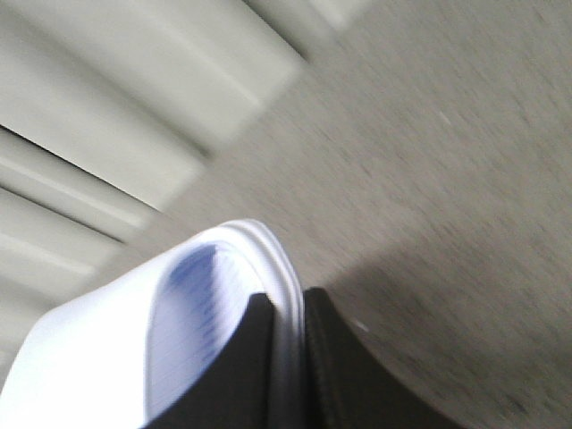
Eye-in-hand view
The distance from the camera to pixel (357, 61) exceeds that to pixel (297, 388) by 32.9 cm.
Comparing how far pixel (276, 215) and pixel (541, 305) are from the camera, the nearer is pixel (541, 305).
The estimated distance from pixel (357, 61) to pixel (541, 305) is 28.4 cm.
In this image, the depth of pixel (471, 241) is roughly 25.0 cm.
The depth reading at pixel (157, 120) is 50.9 cm.
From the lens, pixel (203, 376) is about 7.7 cm away.
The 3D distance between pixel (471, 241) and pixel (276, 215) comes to 18.2 cm.
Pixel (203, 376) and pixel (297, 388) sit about 2.2 cm from each other.
